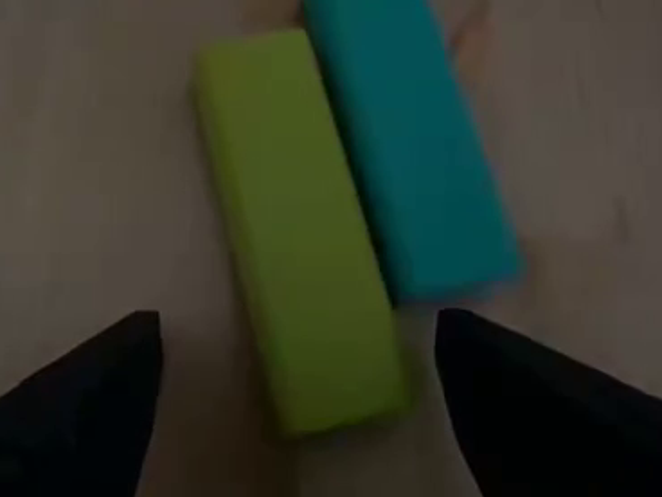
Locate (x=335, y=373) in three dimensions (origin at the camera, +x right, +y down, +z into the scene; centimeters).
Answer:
(0.0, 2.2, 10.3)

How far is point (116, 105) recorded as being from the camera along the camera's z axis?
119 millimetres

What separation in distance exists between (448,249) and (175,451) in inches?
2.47

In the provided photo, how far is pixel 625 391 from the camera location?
7.8 centimetres

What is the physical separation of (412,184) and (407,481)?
56 millimetres

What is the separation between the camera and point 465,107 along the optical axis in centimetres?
12.2

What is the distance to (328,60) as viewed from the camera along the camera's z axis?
0.396ft

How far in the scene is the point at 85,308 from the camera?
107mm

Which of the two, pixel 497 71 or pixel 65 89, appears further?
pixel 497 71

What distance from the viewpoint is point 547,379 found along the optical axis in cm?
8.1

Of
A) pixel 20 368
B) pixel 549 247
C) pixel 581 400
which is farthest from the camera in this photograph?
pixel 549 247

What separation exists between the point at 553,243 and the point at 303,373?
6.7 cm

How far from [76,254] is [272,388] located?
47 millimetres

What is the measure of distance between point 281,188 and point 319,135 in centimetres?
1.3

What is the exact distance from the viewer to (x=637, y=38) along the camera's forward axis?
158mm

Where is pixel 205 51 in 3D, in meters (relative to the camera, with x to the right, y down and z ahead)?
(-0.025, -0.039, 0.113)

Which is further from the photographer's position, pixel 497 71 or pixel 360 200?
pixel 497 71

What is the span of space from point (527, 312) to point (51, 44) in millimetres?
118

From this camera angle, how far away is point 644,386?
0.132m

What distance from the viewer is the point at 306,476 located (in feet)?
0.360

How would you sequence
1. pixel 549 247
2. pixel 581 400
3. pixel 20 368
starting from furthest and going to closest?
1. pixel 549 247
2. pixel 20 368
3. pixel 581 400

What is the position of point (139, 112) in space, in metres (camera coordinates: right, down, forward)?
(-0.041, -0.029, 0.120)

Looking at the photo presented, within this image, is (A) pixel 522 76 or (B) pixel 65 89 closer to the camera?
(B) pixel 65 89
